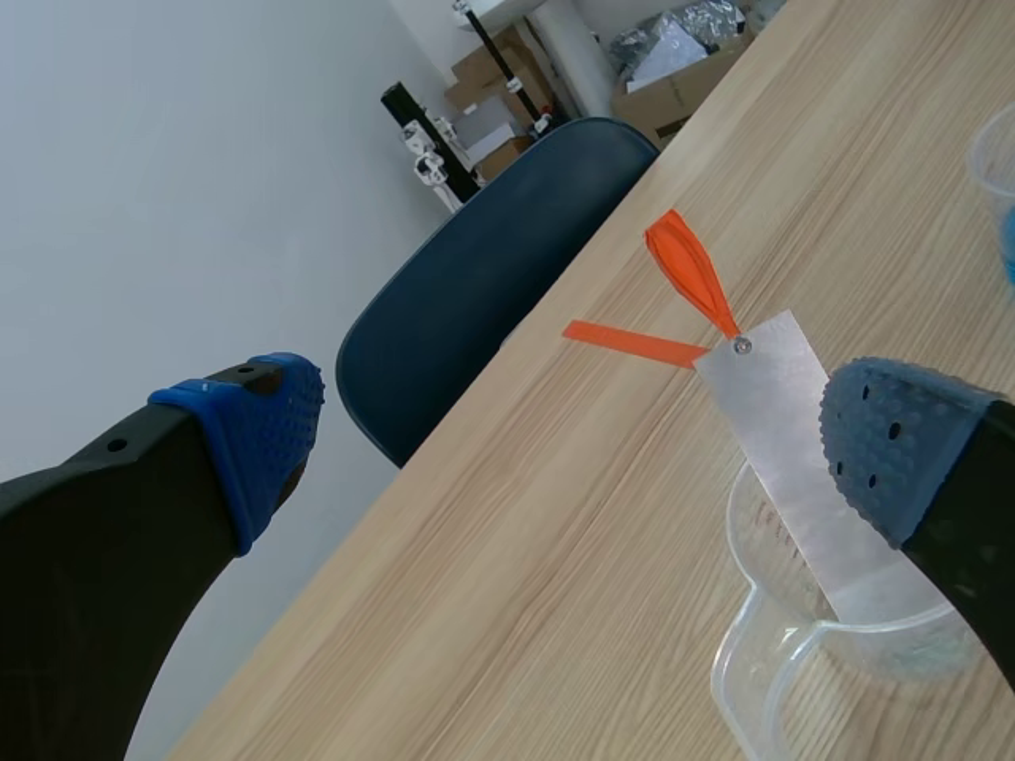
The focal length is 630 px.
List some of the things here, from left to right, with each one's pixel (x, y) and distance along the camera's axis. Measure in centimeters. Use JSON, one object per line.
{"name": "dark blue chair", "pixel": [427, 335], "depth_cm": 66.3}
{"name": "cardboard box", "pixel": [460, 95], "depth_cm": 250.9}
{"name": "cardboard box", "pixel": [479, 67], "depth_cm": 242.8}
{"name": "cardboard box", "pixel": [509, 151], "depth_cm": 234.9}
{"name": "clear plastic bag", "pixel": [627, 49], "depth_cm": 236.6}
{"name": "cardboard box", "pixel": [658, 110], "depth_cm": 221.5}
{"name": "orange ribbon", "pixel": [660, 349], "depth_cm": 47.4}
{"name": "orange ribbon", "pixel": [673, 244], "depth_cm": 25.5}
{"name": "silver metal strip", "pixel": [769, 382], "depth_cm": 25.6}
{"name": "clear plastic measuring cup", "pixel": [792, 680], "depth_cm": 28.3}

